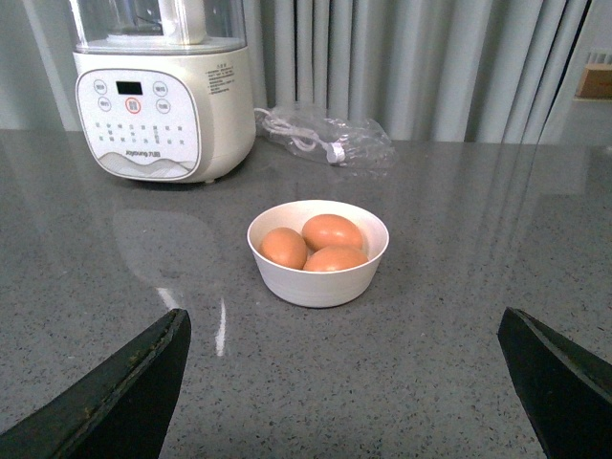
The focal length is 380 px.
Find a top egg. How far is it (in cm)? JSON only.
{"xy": [326, 229], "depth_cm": 34.3}
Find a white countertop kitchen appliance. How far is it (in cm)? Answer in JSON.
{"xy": [164, 98], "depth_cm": 42.8}
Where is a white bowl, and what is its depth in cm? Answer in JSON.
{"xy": [307, 289], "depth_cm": 28.7}
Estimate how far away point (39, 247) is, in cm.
38.5
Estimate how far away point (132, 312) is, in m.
0.30
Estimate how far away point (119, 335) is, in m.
0.28
